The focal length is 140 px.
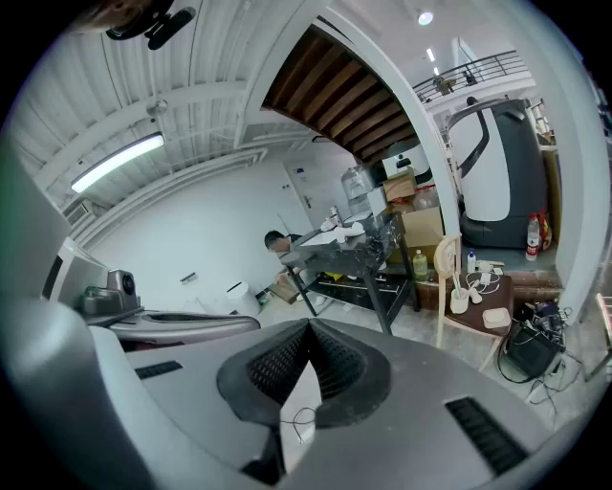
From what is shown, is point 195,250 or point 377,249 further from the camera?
point 195,250

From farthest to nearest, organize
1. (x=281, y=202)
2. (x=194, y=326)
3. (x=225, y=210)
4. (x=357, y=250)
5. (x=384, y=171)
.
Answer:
(x=281, y=202) > (x=225, y=210) > (x=384, y=171) > (x=357, y=250) > (x=194, y=326)

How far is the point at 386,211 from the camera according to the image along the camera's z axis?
1.398 metres

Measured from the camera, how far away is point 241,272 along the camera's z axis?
2.562 metres

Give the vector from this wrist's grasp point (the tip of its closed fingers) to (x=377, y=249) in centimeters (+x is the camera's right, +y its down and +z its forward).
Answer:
(32.5, -4.0, 53.2)

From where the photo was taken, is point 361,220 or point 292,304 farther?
point 292,304

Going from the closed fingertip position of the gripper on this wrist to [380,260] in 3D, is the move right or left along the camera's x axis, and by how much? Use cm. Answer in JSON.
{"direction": "right", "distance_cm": 34.7}

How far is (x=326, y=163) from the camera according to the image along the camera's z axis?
3.806 m

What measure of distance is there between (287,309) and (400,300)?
1.593m

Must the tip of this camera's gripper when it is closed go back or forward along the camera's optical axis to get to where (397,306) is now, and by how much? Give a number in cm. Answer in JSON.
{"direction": "forward", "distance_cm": 70.3}

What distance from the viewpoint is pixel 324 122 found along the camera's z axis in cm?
188.2

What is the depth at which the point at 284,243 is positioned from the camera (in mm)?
1566

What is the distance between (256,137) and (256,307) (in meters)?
2.913

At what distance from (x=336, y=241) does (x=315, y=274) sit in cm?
92.8

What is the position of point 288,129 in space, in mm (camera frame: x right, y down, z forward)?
(-444, -2497, 2576)

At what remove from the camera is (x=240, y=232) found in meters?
2.605

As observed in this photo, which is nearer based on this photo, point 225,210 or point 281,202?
point 225,210

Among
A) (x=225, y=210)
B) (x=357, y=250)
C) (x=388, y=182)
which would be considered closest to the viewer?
(x=357, y=250)

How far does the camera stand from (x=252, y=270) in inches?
105.51

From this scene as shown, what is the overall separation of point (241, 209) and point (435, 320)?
320.4 cm

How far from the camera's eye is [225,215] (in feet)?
8.104

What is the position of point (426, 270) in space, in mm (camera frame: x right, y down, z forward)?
(910, 185, 939)

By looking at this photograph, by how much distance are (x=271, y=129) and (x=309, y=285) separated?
2956mm

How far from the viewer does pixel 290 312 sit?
6.270ft

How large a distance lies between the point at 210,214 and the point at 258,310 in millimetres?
1927

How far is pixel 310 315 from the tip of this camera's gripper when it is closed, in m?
1.763

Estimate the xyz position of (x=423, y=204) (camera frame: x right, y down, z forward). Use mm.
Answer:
(1051, -390, 1103)
